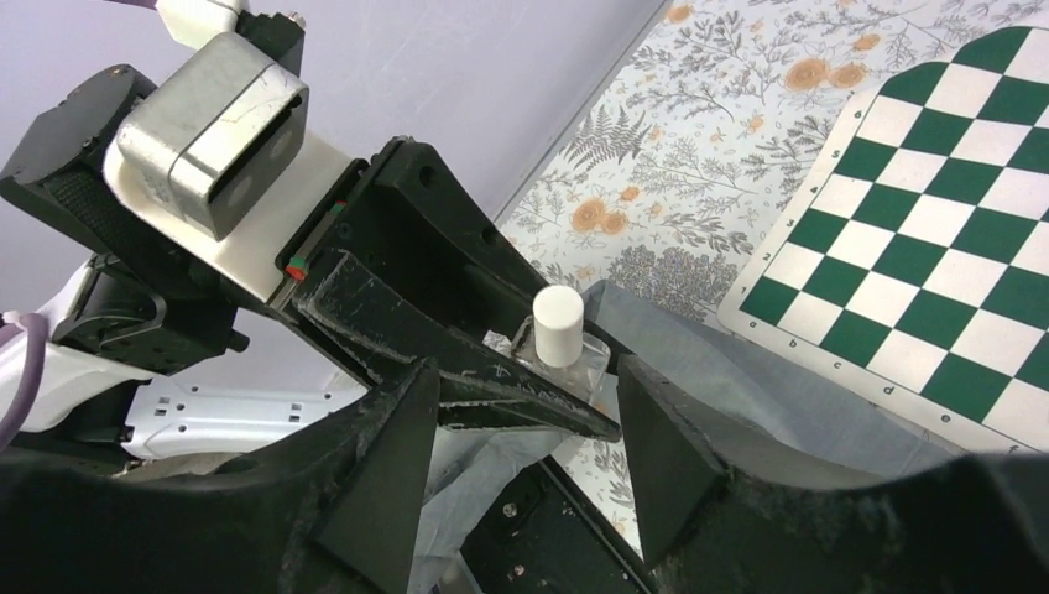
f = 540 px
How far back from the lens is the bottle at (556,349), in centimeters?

17.4 cm

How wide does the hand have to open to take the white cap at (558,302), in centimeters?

1.4 cm

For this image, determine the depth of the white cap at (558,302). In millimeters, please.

164 mm

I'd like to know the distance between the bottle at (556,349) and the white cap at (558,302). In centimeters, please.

1.8 cm

